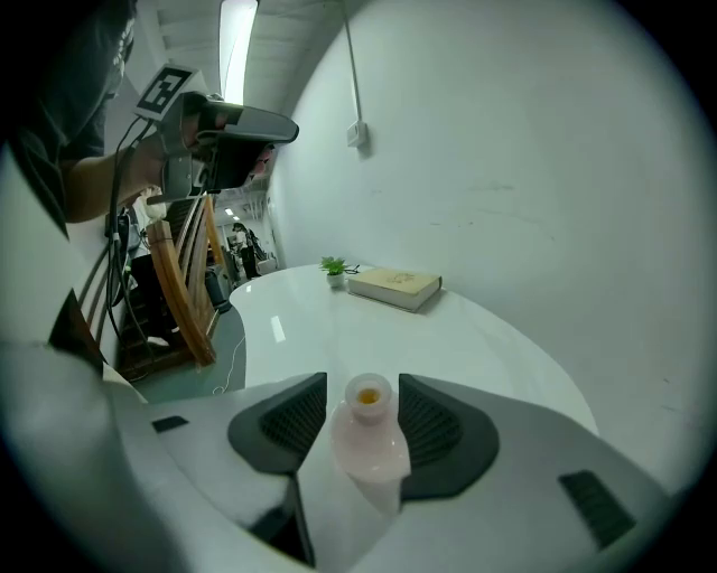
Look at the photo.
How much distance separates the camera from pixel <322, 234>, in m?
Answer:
~1.177 metres
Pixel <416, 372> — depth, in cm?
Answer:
~20.9 centimetres
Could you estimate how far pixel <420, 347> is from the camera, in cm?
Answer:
~25.1 centimetres
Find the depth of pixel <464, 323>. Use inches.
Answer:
~11.4 inches
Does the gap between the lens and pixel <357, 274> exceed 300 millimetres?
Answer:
yes
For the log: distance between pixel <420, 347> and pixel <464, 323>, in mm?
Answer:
~114 millimetres
